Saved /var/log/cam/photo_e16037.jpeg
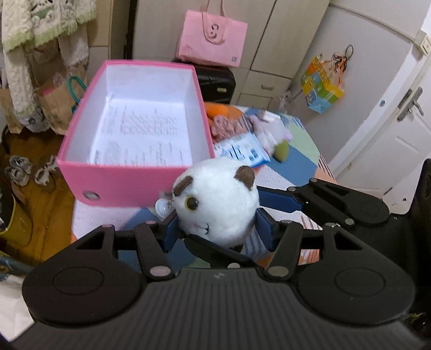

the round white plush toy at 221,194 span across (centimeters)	6.0
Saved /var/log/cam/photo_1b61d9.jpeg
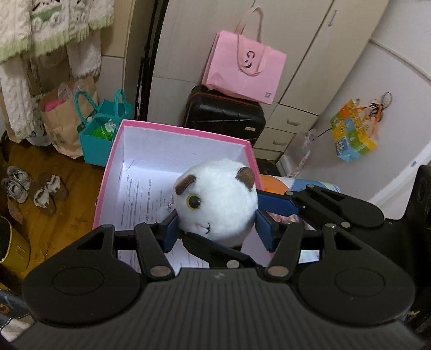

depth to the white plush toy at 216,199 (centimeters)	12.1
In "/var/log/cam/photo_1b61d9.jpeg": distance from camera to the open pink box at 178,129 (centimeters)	29.4
